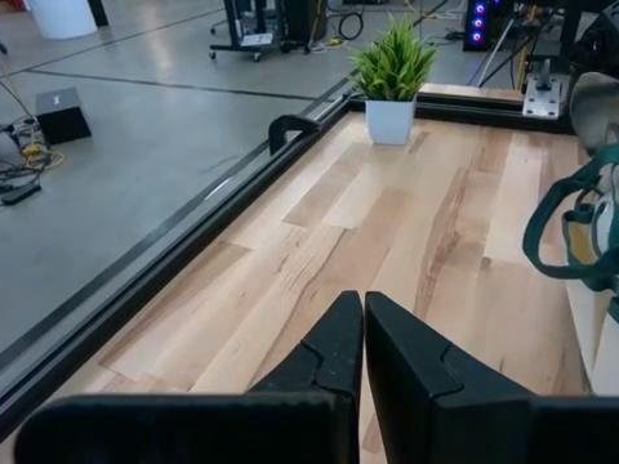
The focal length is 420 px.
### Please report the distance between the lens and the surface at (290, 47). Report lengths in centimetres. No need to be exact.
430 centimetres

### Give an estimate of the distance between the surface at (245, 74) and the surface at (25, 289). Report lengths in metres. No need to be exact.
2.75 metres

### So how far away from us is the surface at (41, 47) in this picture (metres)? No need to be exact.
5.02 metres

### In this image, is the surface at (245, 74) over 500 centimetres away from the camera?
no

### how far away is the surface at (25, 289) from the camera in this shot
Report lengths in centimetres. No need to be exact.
179 centimetres

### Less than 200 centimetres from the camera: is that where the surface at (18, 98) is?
no

